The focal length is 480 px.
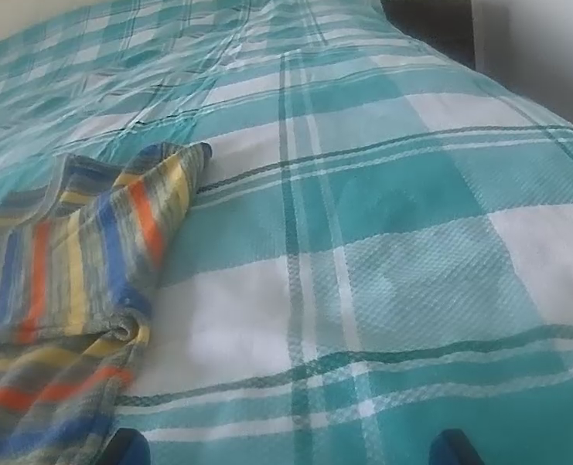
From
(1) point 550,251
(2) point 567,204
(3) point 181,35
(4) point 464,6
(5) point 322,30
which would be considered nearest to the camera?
(1) point 550,251

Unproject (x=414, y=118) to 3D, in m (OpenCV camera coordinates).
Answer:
(0.086, -0.080, 0.312)

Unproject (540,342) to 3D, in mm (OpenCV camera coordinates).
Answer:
(90, 36, 147)

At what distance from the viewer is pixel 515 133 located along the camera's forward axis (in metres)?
0.27

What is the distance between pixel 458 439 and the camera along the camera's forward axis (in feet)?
0.31

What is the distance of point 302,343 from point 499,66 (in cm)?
177.6

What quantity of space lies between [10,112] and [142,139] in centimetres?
79.3

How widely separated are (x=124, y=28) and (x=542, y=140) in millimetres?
1286

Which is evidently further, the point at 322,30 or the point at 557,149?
the point at 322,30

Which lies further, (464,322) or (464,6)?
(464,6)

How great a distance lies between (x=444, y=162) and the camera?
0.838ft

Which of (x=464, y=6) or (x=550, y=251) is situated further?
(x=464, y=6)

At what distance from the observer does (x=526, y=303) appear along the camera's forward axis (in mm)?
162

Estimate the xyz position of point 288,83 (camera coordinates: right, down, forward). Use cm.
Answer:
(0.2, -14.7, 45.3)

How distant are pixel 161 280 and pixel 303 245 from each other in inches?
2.84

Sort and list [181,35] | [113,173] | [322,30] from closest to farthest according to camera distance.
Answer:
1. [113,173]
2. [322,30]
3. [181,35]

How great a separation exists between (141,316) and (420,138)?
0.19 metres

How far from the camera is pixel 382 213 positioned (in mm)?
231

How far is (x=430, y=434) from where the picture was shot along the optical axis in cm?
12.7

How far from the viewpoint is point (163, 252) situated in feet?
0.80

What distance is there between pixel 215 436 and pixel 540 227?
16.5cm

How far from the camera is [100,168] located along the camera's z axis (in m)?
0.35

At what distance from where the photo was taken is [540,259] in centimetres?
18.0
